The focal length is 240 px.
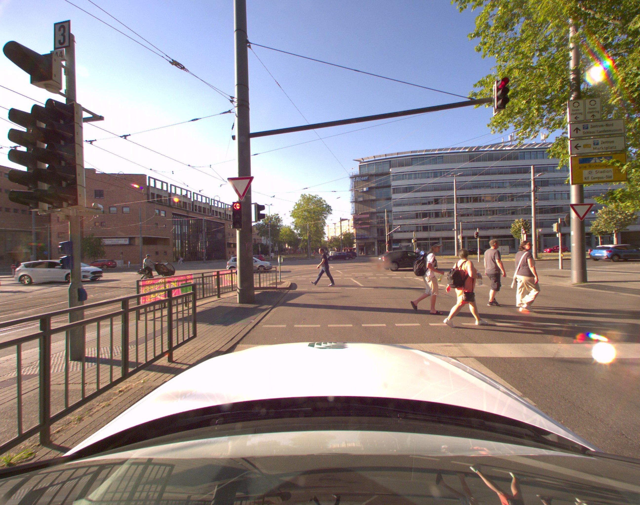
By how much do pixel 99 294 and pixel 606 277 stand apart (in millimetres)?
23455

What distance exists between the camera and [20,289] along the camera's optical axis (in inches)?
546

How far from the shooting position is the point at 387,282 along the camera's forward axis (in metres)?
11.7

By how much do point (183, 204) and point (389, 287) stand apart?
2835 inches

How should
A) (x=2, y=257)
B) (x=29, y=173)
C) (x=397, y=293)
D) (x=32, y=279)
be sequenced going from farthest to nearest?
1. (x=2, y=257)
2. (x=32, y=279)
3. (x=397, y=293)
4. (x=29, y=173)

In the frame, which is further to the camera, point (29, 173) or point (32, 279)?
point (32, 279)

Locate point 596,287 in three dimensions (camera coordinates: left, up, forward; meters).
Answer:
(-10.34, -1.37, 9.11)

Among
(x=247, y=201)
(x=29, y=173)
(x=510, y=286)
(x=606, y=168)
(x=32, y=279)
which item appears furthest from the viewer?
(x=32, y=279)

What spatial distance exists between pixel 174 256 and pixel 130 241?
11.0 m

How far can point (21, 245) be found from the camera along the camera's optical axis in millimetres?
45264

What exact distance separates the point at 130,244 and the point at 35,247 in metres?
16.1

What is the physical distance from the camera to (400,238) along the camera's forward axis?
2354 inches

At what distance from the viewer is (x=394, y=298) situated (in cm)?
781

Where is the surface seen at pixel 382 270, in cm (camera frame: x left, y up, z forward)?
(-455, -149, 1885)

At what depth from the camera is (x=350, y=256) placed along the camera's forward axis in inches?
1784

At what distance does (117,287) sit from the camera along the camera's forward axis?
13558mm

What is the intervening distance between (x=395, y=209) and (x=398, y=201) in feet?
6.90

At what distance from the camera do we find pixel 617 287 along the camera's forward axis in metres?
8.84

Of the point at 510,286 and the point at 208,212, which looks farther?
the point at 208,212

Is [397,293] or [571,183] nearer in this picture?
[397,293]

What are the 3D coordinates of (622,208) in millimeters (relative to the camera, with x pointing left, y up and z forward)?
(-13522, 1915, 10874)

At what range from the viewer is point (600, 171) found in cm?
996

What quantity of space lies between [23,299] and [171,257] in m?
56.2
